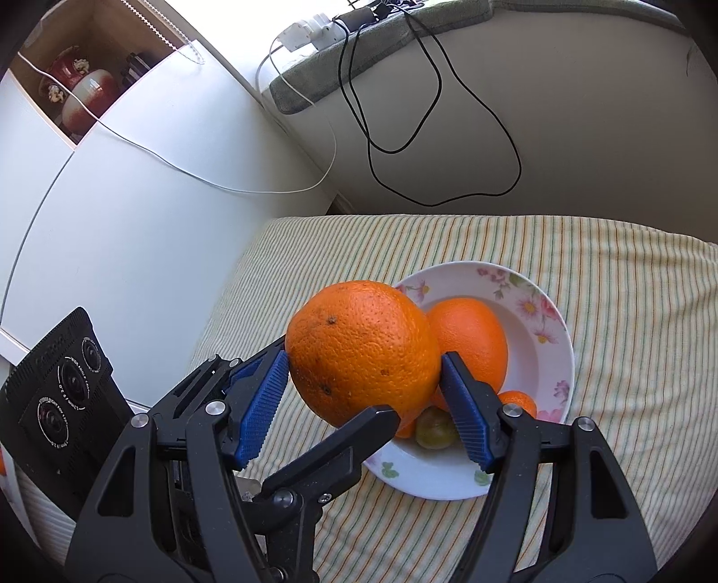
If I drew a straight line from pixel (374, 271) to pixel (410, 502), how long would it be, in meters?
Roughly 0.223 meters.
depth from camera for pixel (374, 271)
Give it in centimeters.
Roughly 29.1 centimeters.
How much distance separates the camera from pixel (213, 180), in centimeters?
Roughly 41.3 centimeters.
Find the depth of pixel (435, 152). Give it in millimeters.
Roughly 411 millimeters.
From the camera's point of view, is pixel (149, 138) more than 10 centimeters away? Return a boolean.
True
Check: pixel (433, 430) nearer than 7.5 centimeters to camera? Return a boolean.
False
